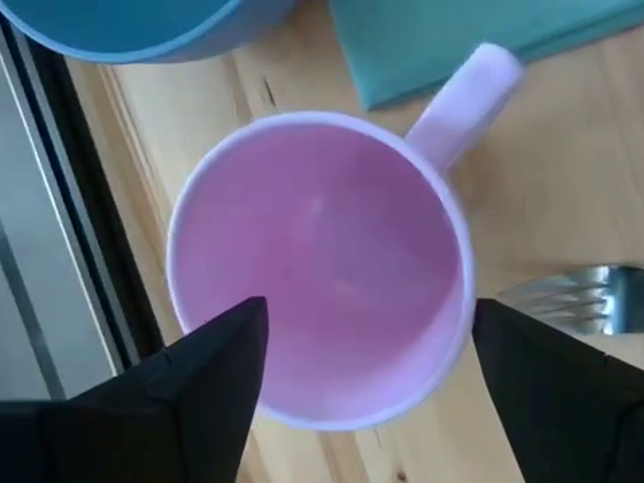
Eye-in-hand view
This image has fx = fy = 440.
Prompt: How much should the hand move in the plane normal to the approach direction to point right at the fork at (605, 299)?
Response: Move 10.2 cm right and 2.8 cm down.

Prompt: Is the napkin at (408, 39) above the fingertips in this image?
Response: Yes.

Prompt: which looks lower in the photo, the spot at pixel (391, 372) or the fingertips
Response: In the photo, the spot at pixel (391, 372) appears lower than the fingertips.

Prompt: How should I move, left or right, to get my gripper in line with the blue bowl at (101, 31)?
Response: From what I can see, left.

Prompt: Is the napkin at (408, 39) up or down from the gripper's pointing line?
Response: The gripper should go up.

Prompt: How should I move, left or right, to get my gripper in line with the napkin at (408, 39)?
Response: Right for the napkin at (408, 39).

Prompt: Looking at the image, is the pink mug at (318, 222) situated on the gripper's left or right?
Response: Left, as far as I can tell.

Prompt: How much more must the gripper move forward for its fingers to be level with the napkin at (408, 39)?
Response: Roughly 10.5 cm.

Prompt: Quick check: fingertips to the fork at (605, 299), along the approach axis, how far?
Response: Approx. 6.6 cm.

